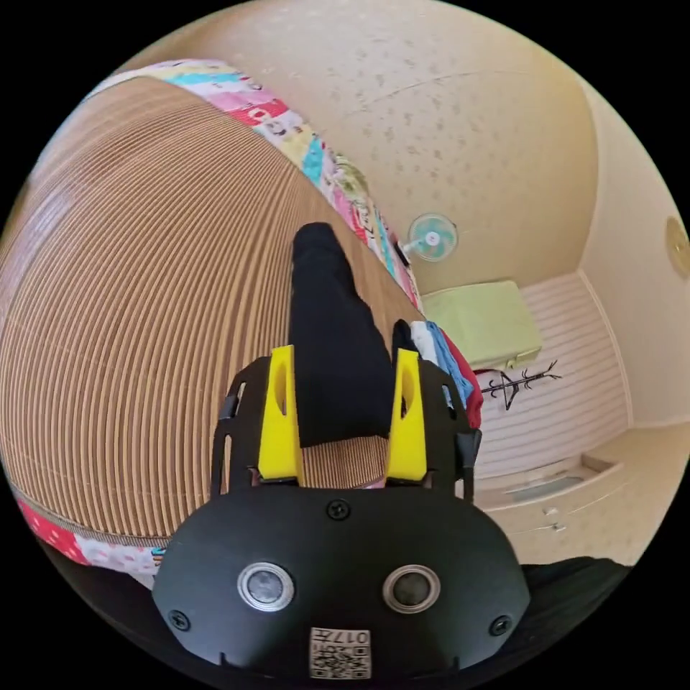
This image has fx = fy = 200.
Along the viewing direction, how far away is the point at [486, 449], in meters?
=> 1.911 m.
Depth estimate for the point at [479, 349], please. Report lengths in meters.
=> 1.898 m.
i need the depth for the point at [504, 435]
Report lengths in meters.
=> 1.840 m.
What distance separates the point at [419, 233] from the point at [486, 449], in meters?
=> 2.397 m.
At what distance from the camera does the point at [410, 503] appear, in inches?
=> 1.8 in.
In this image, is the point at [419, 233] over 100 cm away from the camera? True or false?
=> True.
